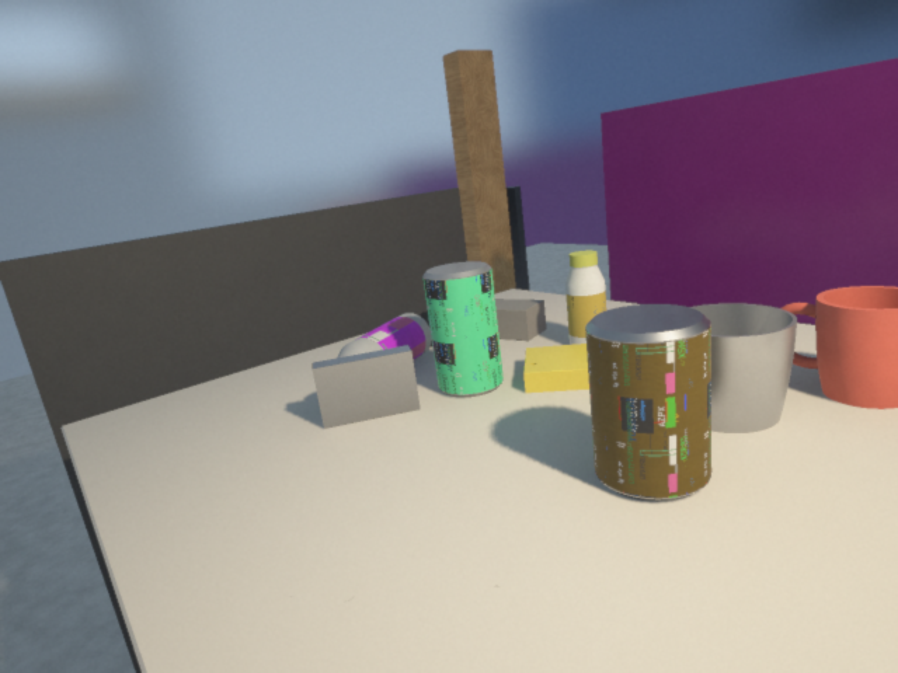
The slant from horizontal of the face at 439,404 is 0°.
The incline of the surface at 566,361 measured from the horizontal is 0°.
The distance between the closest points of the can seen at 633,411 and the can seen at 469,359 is 6 in.
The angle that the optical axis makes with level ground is 16°.
